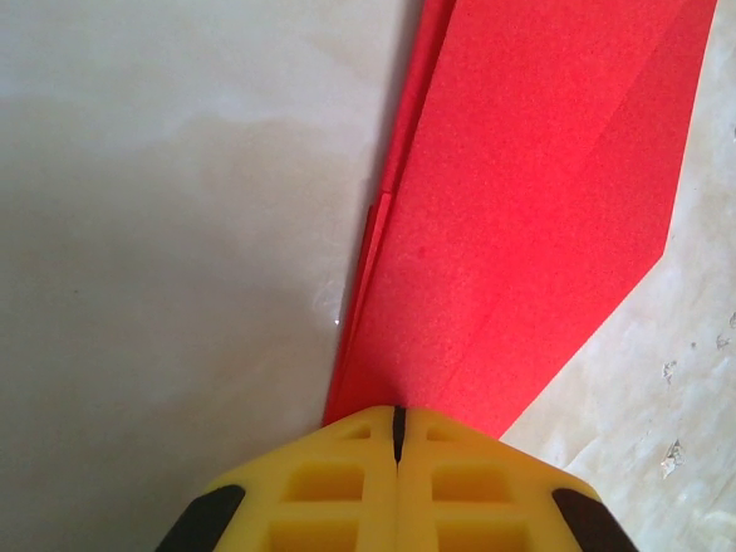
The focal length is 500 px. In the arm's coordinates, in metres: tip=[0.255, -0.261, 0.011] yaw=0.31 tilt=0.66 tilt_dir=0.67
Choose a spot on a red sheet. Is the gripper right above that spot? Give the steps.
Red sheet: pixel (523, 211)
Where the gripper would land: (392, 430)
Error right in the image ≈ 0.030 m
Error up in the image ≈ 0.040 m
Image right, in the arm's axes = (cos(yaw), sin(yaw)) = (cos(0.31), sin(0.31)) = (0.952, 0.305)
Image up, in the arm's axes = (-sin(yaw), cos(yaw)) = (-0.305, 0.952)
Move = error right · image right + error up · image up = 0.030 · (0.952, 0.305) + 0.040 · (-0.305, 0.952) = (0.016, 0.047) m
Target = tip + move = (0.255, -0.261) + (0.016, 0.047) = (0.271, -0.214) m
Distance to move = √(0.016² + 0.047²) = 0.050 m
Lined up (within 0.02 m)? 0.050 ≥ 0.02, so no
